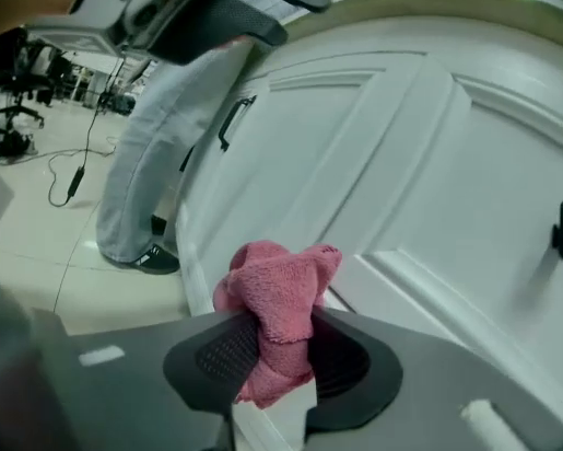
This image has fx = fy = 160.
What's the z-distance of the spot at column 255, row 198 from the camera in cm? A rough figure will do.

21 cm

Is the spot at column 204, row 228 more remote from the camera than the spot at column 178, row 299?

no

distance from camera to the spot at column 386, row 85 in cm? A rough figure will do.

10 cm

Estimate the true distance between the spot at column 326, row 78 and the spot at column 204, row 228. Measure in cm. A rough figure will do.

31 cm

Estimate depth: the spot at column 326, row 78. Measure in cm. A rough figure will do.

15 cm

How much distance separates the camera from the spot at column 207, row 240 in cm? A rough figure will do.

29 cm

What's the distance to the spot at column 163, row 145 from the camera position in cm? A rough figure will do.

33 cm

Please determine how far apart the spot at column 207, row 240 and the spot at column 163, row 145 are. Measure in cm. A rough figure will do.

27 cm

